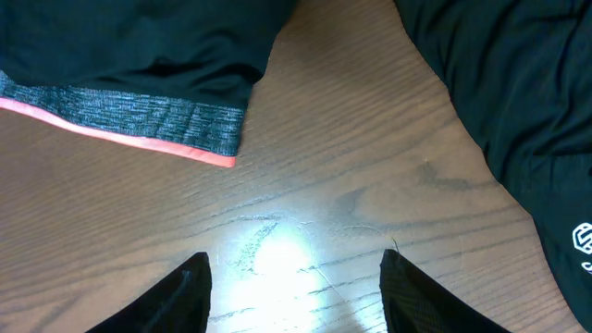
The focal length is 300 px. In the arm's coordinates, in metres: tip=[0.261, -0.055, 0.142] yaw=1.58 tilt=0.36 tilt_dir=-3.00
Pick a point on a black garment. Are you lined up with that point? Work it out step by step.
Black garment: at (504, 49)
Where the gripper would land: (303, 193)
Gap right in the picture ≈ 0.149 m
Gap up in the picture ≈ 0.113 m
Picture right, in the arm's axes = (cos(yaw), sin(yaw)) = (cos(1.58), sin(1.58)) = (-0.009, 1.000)
Picture up, in the arm's axes = (-sin(yaw), cos(yaw)) = (-1.000, -0.009)
Move = gap right × picture right + gap up × picture up = 0.149 × (-0.009, 1.000) + 0.113 × (-1.000, -0.009) = (-0.114, 0.148) m
Goal = tip + move = (0.261, -0.055) + (-0.114, 0.148) = (0.147, 0.093) m
Distance to move = √((-0.114)² + 0.148²) = 0.187 m
Lined up (within 0.02 m)? 0.187 ≥ 0.02, so no
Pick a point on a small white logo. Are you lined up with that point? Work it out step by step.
Small white logo: at (583, 231)
Where the gripper would land: (303, 193)
Gap right in the picture ≈ 0.214 m
Gap up in the picture ≈ -0.025 m
Picture right, in the arm's axes = (cos(yaw), sin(yaw)) = (cos(1.58), sin(1.58)) = (-0.009, 1.000)
Picture up, in the arm's axes = (-sin(yaw), cos(yaw)) = (-1.000, -0.009)
Move = gap right × picture right + gap up × picture up = 0.214 × (-0.009, 1.000) + (-0.025) × (-1.000, -0.009) = (0.023, 0.214) m
Goal = tip + move = (0.261, -0.055) + (0.023, 0.214) = (0.284, 0.159) m
Distance to move = √(0.023² + 0.214²) = 0.215 m
Lined up (within 0.02 m)? 0.215 ≥ 0.02, so no
